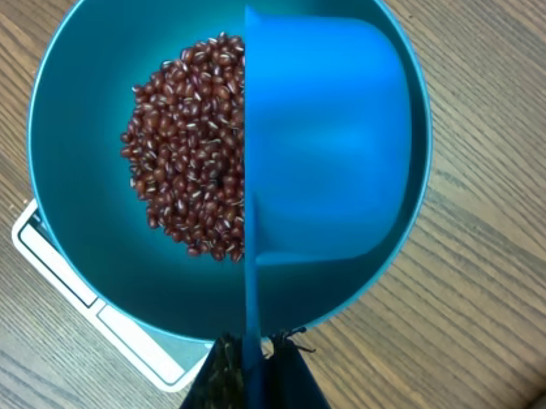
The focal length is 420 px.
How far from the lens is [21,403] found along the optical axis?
0.969ft

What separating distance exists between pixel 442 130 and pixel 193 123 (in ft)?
0.508

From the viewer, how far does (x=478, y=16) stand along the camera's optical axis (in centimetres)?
26.0

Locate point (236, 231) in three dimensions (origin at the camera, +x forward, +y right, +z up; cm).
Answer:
(22.6, -1.9, -1.4)

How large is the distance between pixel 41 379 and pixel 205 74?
0.793ft

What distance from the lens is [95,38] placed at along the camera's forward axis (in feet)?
0.624

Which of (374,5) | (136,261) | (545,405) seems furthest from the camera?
(545,405)

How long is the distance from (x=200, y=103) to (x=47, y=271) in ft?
0.510

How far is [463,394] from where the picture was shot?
27.4cm

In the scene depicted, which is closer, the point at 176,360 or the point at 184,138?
the point at 184,138

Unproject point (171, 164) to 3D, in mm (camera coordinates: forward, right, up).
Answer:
(223, -54, 21)

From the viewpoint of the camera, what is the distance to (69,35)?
0.586 ft

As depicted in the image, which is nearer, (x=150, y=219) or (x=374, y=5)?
(x=374, y=5)

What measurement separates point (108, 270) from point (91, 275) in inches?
0.42

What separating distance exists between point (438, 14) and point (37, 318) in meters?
0.334

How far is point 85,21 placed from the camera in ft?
0.589

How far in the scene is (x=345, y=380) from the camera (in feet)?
0.914

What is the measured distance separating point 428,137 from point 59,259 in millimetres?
233

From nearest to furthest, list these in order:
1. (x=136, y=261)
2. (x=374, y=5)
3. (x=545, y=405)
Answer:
(x=374, y=5), (x=136, y=261), (x=545, y=405)

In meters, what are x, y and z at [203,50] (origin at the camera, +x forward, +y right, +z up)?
(0.224, -0.037, 0.082)

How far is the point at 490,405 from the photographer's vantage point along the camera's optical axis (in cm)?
27.3

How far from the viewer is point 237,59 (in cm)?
22.2

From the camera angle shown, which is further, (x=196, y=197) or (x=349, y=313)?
(x=349, y=313)
